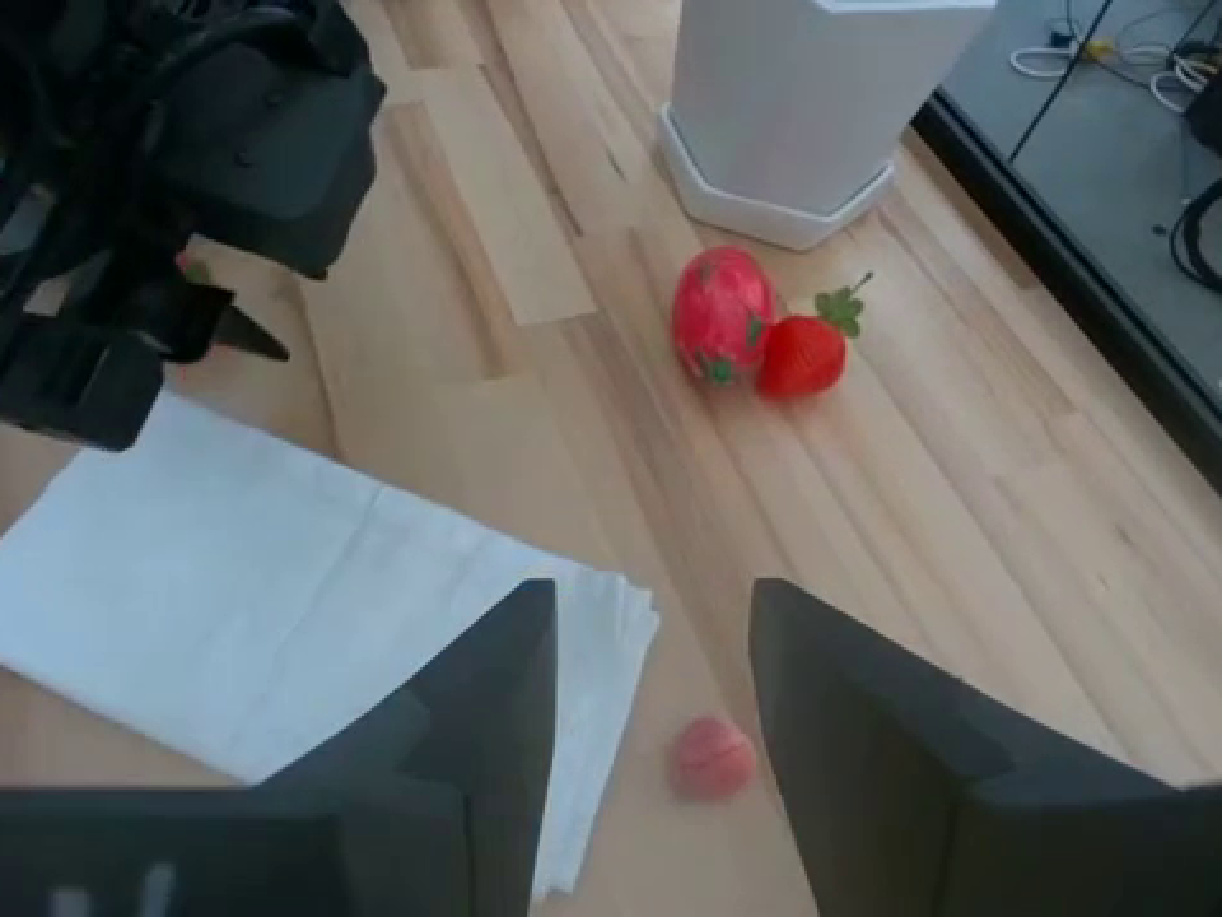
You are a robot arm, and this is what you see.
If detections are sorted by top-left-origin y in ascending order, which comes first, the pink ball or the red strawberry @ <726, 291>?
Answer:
the red strawberry
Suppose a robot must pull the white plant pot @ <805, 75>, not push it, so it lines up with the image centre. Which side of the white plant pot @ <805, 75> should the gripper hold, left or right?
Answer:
left
